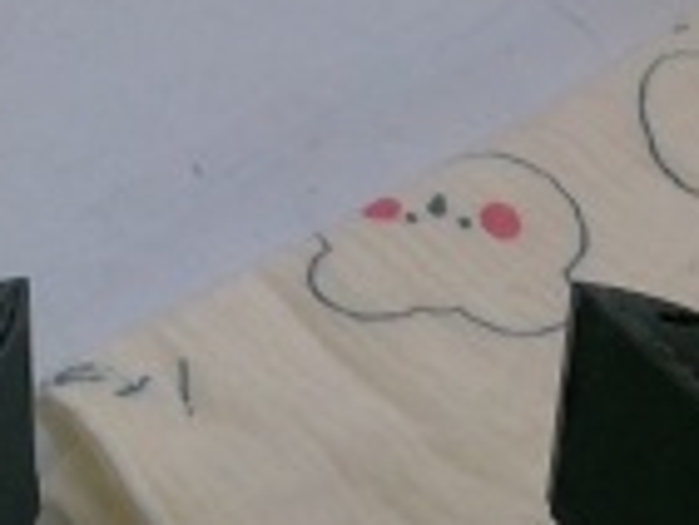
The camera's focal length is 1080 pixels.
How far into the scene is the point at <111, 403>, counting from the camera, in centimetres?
approximately 15.9 centimetres

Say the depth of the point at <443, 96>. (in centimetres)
approximately 27.3 centimetres

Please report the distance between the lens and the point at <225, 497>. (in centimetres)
approximately 15.3 centimetres

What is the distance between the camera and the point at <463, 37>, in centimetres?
approximately 29.2 centimetres

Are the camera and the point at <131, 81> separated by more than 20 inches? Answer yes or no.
no

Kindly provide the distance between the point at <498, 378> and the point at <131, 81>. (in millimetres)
approximately 116 millimetres

